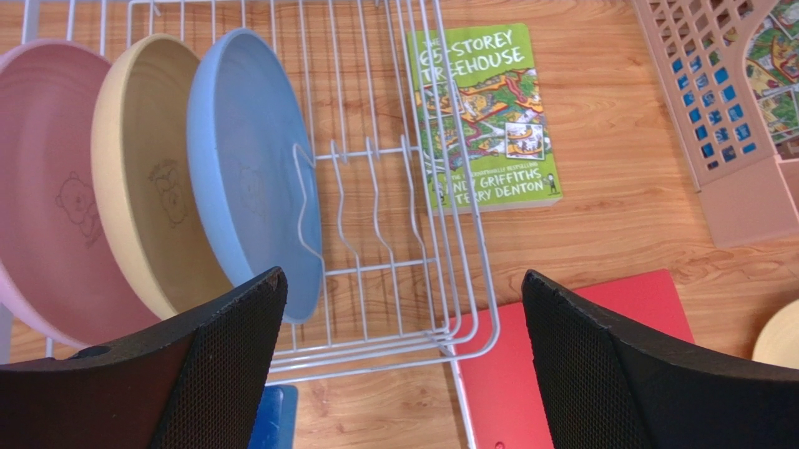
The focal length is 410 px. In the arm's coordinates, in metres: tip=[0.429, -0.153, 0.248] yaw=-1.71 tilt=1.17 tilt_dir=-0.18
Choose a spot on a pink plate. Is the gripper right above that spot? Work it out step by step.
Pink plate: pixel (47, 216)
Going straight down, the gripper lands at: (381, 322)
Error right in the image ~ -0.203 m
Error up in the image ~ 0.048 m
Image right, in the arm's axes = (cos(yaw), sin(yaw)) = (cos(-1.71), sin(-1.71)) = (-0.139, -0.990)
Image up, in the arm's axes = (-sin(yaw), cos(yaw)) = (0.990, -0.139)
Move = error right * image right + error up * image up = -0.203 * (-0.139, -0.990) + 0.048 * (0.990, -0.139) = (0.076, 0.194) m
Target = tip + move = (0.429, -0.153) + (0.076, 0.194) = (0.505, 0.041) m
Length of the move = sqrt(0.076**2 + 0.194**2) = 0.208 m
Lined up (within 0.02 m)? 0.208 >= 0.02, so no
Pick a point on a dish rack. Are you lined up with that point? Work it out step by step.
Dish rack: pixel (394, 272)
Going straight down, the gripper lands at: (381, 322)
Error right in the image ~ 0.012 m
Error up in the image ~ 0.046 m
Image right, in the arm's axes = (cos(yaw), sin(yaw)) = (cos(-1.71), sin(-1.71)) = (-0.139, -0.990)
Image up, in the arm's axes = (-sin(yaw), cos(yaw)) = (0.990, -0.139)
Move = error right * image right + error up * image up = 0.012 * (-0.139, -0.990) + 0.046 * (0.990, -0.139) = (0.044, -0.018) m
Target = tip + move = (0.429, -0.153) + (0.044, -0.018) = (0.473, -0.171) m
Length of the move = sqrt(0.044**2 + (-0.018)**2) = 0.048 m
Lined up (within 0.02 m)? 0.048 >= 0.02, so no
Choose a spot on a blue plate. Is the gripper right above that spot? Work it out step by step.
Blue plate: pixel (243, 169)
Going straight down, the gripper lands at: (381, 322)
Error right in the image ~ -0.100 m
Error up in the image ~ 0.091 m
Image right, in the arm's axes = (cos(yaw), sin(yaw)) = (cos(-1.71), sin(-1.71)) = (-0.139, -0.990)
Image up, in the arm's axes = (-sin(yaw), cos(yaw)) = (0.990, -0.139)
Move = error right * image right + error up * image up = -0.100 * (-0.139, -0.990) + 0.091 * (0.990, -0.139) = (0.104, 0.086) m
Target = tip + move = (0.429, -0.153) + (0.104, 0.086) = (0.533, -0.067) m
Length of the move = sqrt(0.104**2 + 0.086**2) = 0.135 m
Lined up (within 0.02 m)? 0.135 >= 0.02, so no
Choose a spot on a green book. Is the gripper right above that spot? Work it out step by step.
Green book: pixel (482, 113)
Going straight down, the gripper lands at: (381, 322)
Error right in the image ~ 0.096 m
Error up in the image ~ 0.204 m
Image right, in the arm's axes = (cos(yaw), sin(yaw)) = (cos(-1.71), sin(-1.71)) = (-0.139, -0.990)
Image up, in the arm's axes = (-sin(yaw), cos(yaw)) = (0.990, -0.139)
Move = error right * image right + error up * image up = 0.096 * (-0.139, -0.990) + 0.204 * (0.990, -0.139) = (0.189, -0.123) m
Target = tip + move = (0.429, -0.153) + (0.189, -0.123) = (0.618, -0.276) m
Length of the move = sqrt(0.189**2 + (-0.123)**2) = 0.225 m
Lined up (within 0.02 m)? 0.225 >= 0.02, so no
